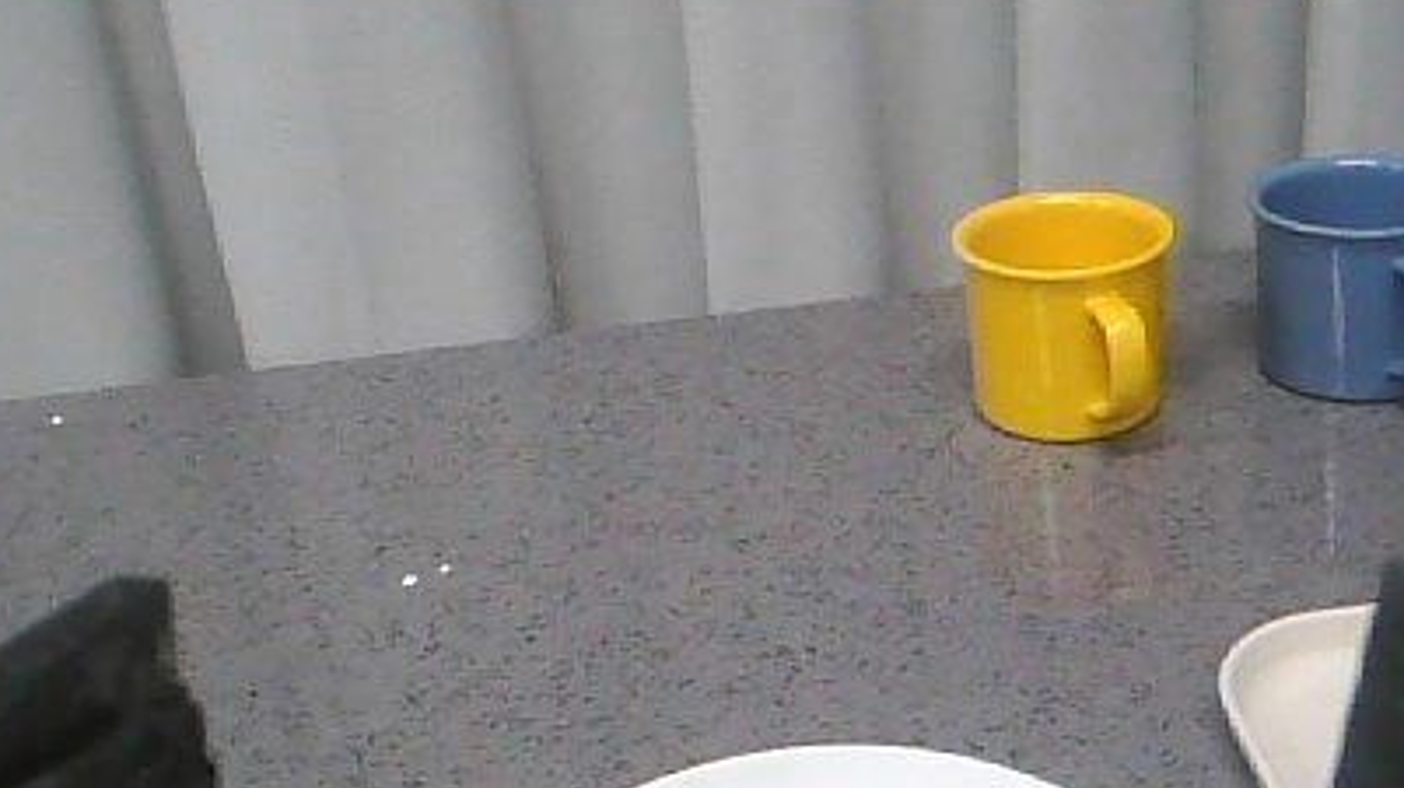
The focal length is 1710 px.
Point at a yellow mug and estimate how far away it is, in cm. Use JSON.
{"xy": [1094, 362], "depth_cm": 58.5}
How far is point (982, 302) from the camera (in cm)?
60.2
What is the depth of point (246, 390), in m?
0.710
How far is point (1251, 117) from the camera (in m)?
0.740
